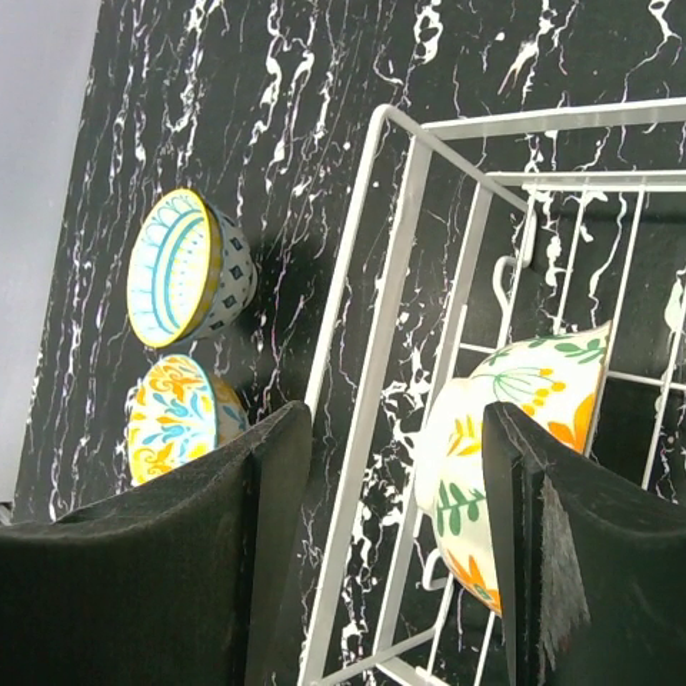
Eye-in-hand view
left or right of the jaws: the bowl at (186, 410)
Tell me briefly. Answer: Confirmed: left.
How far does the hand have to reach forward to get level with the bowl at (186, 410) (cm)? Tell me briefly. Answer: Something like 18.3 centimeters.
